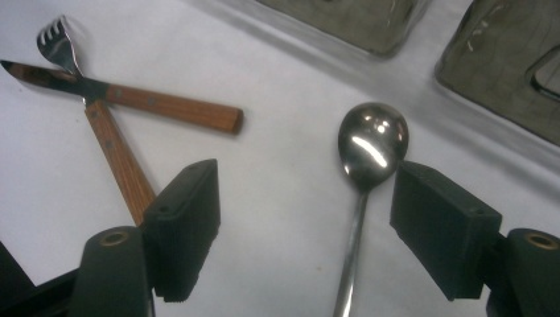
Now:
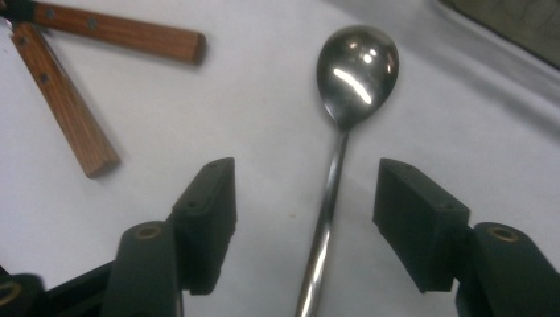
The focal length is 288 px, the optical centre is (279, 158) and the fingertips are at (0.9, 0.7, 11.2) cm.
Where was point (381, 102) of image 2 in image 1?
[395, 166]
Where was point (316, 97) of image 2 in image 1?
[337, 162]
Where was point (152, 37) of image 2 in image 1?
[199, 112]
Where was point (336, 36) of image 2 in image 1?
[354, 110]
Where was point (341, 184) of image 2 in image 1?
[363, 238]
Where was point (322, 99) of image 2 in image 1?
[343, 163]
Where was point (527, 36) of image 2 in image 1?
[517, 113]
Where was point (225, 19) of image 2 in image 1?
[259, 96]
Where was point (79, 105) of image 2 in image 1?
[135, 167]
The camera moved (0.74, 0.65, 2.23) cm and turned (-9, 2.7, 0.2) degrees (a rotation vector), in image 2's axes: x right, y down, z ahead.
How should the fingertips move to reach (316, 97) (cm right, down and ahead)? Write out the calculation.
Same point in image 1: (337, 162)
Lens distortion: small
With the camera's turn undone = (337, 162) rotated by (9, -2.7, -0.2) degrees = (323, 116)
Disparity in y = 116 - 97 = 19 px
Pixels from centre = 116 - 158 = -42 px
Depth = (focal length · move down - pixels from centre · move ahead) / disparity = (288 · 0.65 - (-42) · 2.23) / 19 = (187.2 - (-93.66)) / 19 = 280.86 / 19 = 14.8 cm
Right of the camera = (x - centre x) · depth / focal length = (316 - 279) · 14.8 / 288 = 1.9 cm
Down from the camera = (y - centre y) · depth / focal length = (97 - 158) · 14.8 / 288 = -3.1 cm
From the fingertips = (right, down, depth) - fingertips = (1.9, -3.1, 14.8) - (0.9, 0.7, 11.2) = (1.0, -3.8, 3.6) cm
Between the fingers? no
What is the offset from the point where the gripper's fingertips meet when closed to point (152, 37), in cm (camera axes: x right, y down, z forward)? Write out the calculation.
Same point in image 1: (199, 112)
Lens distortion: small
With the camera's turn undone = (199, 112) rotated by (9, -2.7, -0.2) degrees = (180, 63)
Disparity in x = 180 - 152 = 28 px
Pixels from centre = 180 - 279 = -99 px
Depth = (focal length · move right - pixels from centre · move ahead) / disparity = (288 · 0.74 - (-99) · 2.23) / 28 = (213.12 - (-220.77)) / 28 = 433.89 / 28 = 15.5 cm
Right of the camera = (x - centre x) · depth / focal length = (152 - 279) · 15.5 / 288 = -6.8 cm
Down from the camera = (y - centre y) · depth / focal length = (37 - 158) · 15.5 / 288 = -6.5 cm
From the fingertips = (right, down, depth) - fingertips = (-6.8, -6.5, 15.5) - (0.9, 0.7, 11.2) = (-7.7, -7.2, 4.3) cm
Between the fingers? no
